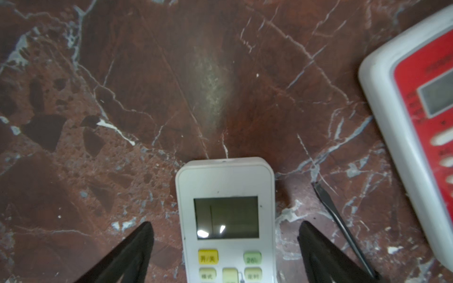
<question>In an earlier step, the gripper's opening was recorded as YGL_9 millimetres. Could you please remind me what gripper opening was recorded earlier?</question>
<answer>The recorded gripper opening was YGL_9 millimetres.</answer>
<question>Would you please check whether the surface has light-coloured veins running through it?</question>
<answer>Yes, it does.</answer>
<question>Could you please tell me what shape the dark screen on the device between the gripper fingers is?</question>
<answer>The screen is rectangular.</answer>
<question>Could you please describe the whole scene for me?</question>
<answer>A small white device with a blank screen and yellow and green buttons lies on a brown, marble-patterned surface, near two dark gripper fingers. To the right are a thin dark stick-like object and part of a larger red and white device with a grey screen.</answer>
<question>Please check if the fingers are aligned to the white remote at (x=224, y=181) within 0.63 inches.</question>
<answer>no</answer>
